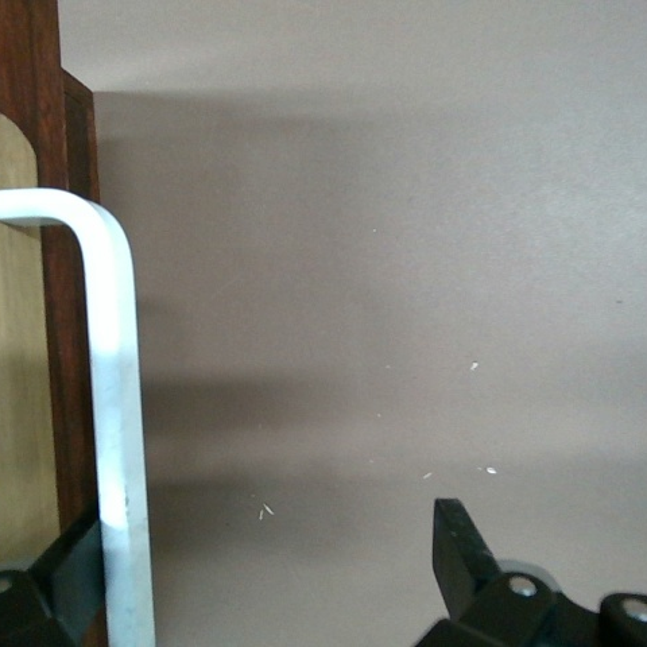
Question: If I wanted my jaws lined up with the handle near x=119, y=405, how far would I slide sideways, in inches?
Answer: 1.4 left

